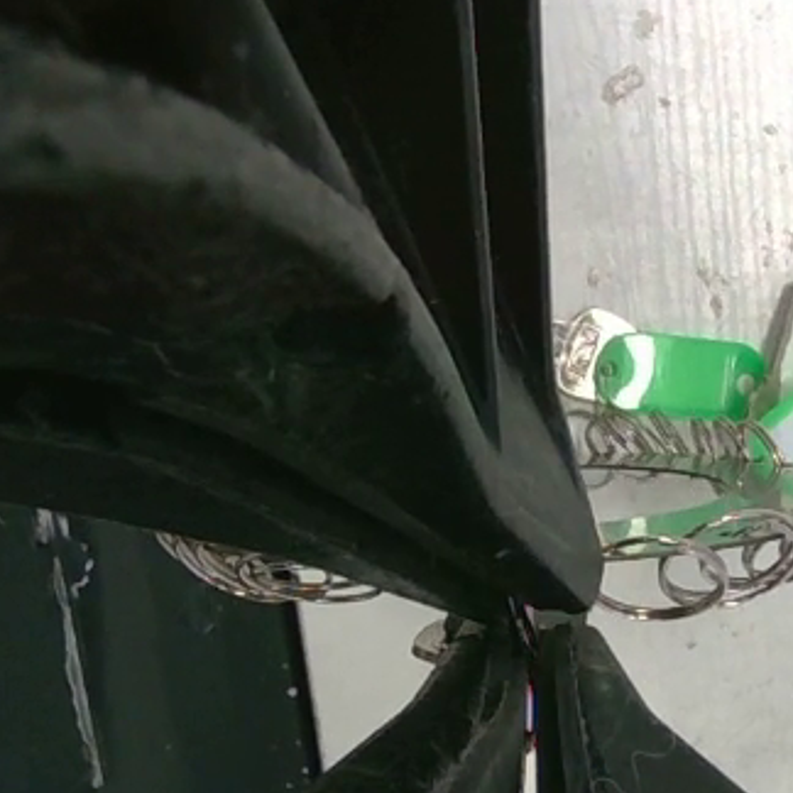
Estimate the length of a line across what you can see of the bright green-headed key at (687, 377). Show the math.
True span ≈ 4.5 cm
Edges: (598, 367), (756, 386)
Span in pixels = √((756 − 598)² + (386 − 367)²) = 159 px
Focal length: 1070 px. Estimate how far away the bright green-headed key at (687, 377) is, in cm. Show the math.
Distance from the camera = focal length × true span / span in pixels = 1070 × 4.5 / 159 = 30.3 cm
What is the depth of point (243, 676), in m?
0.312
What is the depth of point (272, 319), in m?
0.060
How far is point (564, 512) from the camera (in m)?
0.123
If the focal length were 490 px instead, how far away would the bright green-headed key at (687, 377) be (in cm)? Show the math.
Distance from the camera = focal length × true span / span in pixels = 490 × 4.5 / 159 = 13.9 cm
